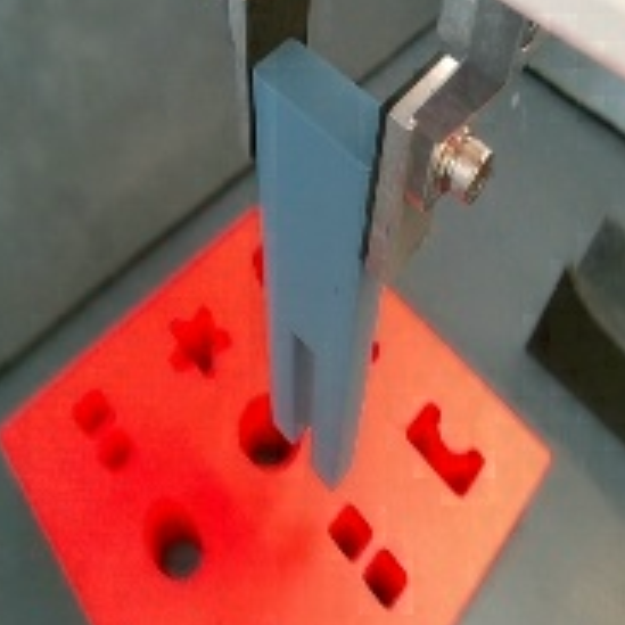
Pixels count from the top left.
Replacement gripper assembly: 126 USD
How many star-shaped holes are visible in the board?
There is one star-shaped hole visible.
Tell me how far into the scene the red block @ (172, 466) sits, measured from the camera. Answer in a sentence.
Looking through the camera, the red block @ (172, 466) is about 297 mm away.
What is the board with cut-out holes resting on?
The board is resting on a grey surface.
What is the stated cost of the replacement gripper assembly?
126 USD
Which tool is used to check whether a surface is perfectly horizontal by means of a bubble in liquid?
A spirit level
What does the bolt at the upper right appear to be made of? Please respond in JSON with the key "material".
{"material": "metal"}
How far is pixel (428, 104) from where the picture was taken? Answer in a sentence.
The distance from the camera to pixel (428, 104) is 107 mm.
